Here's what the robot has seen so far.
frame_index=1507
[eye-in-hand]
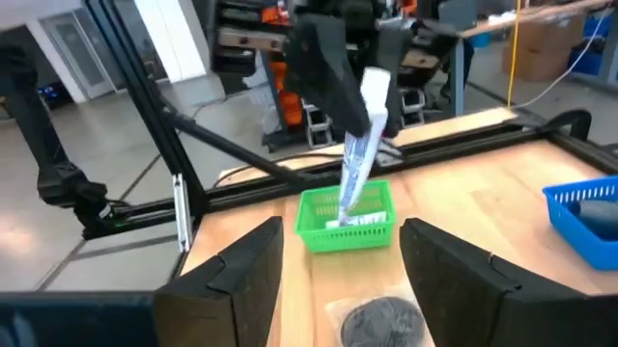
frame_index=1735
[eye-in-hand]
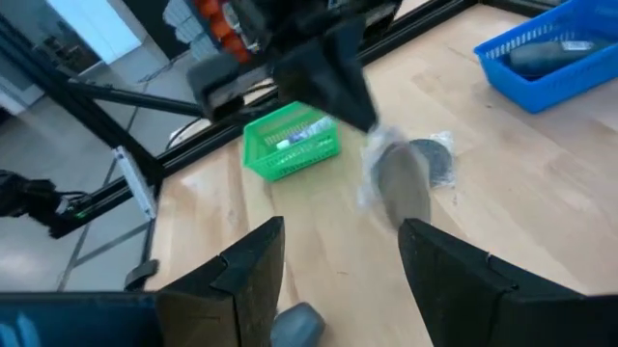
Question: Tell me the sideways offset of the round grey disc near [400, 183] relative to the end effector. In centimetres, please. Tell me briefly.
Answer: I'd say 5.3 centimeters to the right.

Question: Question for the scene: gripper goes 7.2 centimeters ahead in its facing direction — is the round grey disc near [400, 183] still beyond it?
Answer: Yep

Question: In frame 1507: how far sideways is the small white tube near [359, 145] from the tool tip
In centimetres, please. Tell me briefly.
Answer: Probably 1.9 centimeters to the right.

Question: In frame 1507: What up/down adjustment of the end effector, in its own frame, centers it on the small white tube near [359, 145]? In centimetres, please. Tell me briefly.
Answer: Nudge it 0.7 centimeters up.

